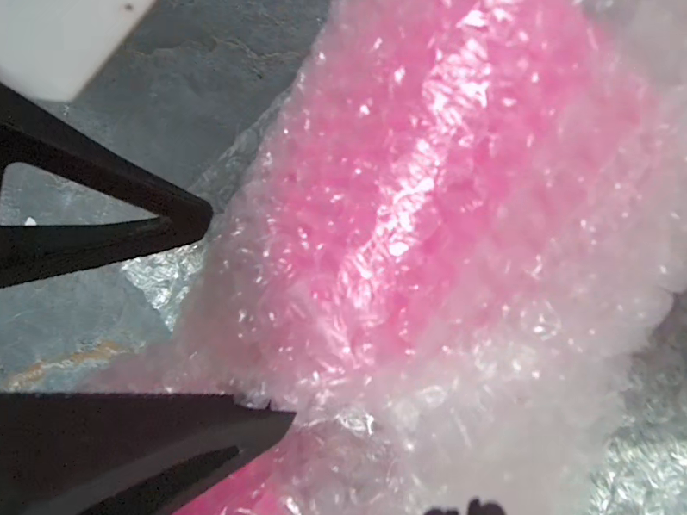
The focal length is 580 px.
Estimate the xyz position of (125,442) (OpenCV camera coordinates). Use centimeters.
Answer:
(-4.4, 3.6, 13.8)

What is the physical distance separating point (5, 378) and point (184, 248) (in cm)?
10.1

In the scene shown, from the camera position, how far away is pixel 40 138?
0.180 m

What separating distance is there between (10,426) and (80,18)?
0.232 ft

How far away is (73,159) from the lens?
186mm

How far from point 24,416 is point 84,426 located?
11 millimetres

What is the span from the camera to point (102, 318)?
26.0 centimetres

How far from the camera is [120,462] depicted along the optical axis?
136mm

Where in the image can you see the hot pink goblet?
(436,158)

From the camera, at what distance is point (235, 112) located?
23.4 centimetres

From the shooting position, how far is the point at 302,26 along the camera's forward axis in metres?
0.221

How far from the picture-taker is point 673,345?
15.9cm

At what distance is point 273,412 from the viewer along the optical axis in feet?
0.524

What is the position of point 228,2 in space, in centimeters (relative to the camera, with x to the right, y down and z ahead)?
(-4.3, -9.5, 23.7)

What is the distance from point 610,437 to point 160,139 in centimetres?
19.8
